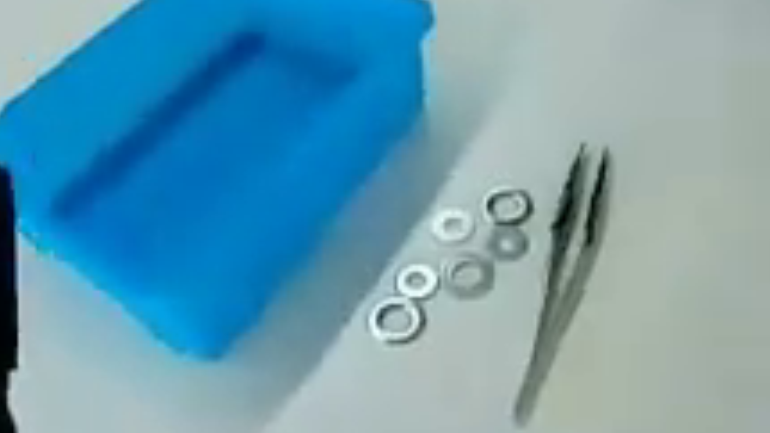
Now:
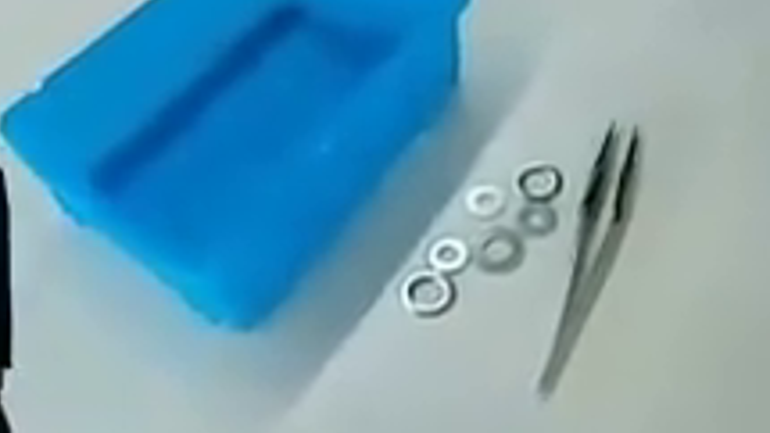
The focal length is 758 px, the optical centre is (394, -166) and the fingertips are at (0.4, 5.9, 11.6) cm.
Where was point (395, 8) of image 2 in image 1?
[358, 32]
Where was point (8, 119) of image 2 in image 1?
out of view
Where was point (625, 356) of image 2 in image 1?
[602, 379]
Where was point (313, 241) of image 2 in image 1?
[279, 268]
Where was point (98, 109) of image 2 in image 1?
[59, 135]
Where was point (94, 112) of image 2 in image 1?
[55, 139]
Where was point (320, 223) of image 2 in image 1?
[286, 250]
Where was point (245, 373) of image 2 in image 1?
[214, 401]
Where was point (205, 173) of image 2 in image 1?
[168, 200]
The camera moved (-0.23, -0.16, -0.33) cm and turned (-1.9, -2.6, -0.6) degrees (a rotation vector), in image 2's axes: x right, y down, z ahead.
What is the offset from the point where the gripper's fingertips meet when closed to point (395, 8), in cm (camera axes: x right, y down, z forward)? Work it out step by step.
Same point in image 1: (358, 32)
Lens distortion: small
Corrected for the turn = (358, 32) rotated by (1.9, 2.6, 0.6) degrees = (391, 5)
Parallax in x = 391 - 395 = -4 px, too small to triangulate
Estimated depth ~ 33.1 cm
Right of the camera ~ 0.0 cm
Down from the camera ~ 7.8 cm
From the fingertips = (right, down, depth) - fingertips = (0.0, 7.8, 33.1) - (0.4, 5.9, 11.6) = (-0.4, 1.9, 21.5) cm
Would closing now pinch that exact spot? no
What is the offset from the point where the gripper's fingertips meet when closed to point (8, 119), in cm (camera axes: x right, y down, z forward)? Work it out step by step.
Same point in image 1: out of view, so can't triangulate
Estimated depth ~ 25.2 cm
Right of the camera ~ -15.0 cm
Down from the camera ~ 11.1 cm
From the fingertips = (right, down, depth) - fingertips = (-15.0, 11.1, 25.2) - (0.4, 5.9, 11.6) = (-15.4, 5.2, 13.6) cm
Would closing now pinch that exact spot? no
